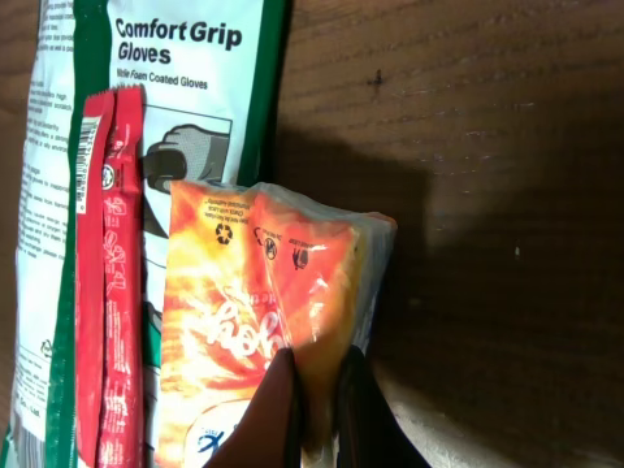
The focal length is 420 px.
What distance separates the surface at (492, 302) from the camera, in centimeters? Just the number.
8.8
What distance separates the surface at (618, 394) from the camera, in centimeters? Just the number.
7.6
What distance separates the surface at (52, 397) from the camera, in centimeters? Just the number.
17.3
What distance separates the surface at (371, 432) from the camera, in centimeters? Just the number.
6.1
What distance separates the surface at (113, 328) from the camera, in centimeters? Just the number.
13.6
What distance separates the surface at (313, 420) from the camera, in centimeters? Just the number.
8.4
